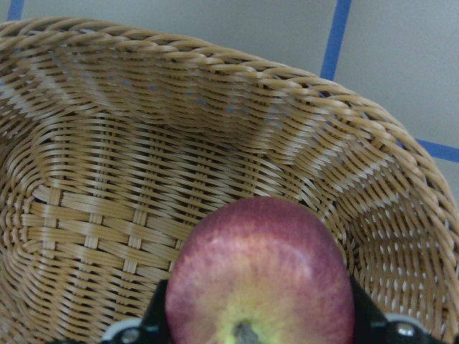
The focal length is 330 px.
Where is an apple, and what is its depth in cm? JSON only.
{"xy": [260, 277], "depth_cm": 12.4}
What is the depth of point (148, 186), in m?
0.229
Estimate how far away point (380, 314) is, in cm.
12.3
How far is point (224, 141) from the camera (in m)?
0.229
